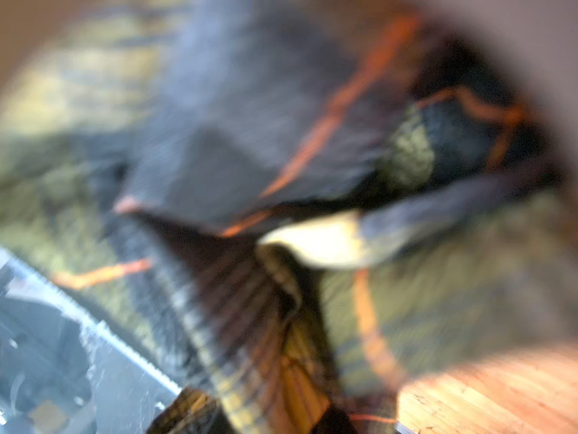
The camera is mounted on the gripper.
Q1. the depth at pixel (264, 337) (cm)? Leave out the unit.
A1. 6.2

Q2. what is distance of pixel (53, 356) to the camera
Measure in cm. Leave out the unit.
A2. 32.2

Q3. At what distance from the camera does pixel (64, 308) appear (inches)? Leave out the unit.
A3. 11.6

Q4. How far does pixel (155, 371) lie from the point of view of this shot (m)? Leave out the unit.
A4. 0.271

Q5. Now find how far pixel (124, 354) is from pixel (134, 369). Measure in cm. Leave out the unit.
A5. 2.0

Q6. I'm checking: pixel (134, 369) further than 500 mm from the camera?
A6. no

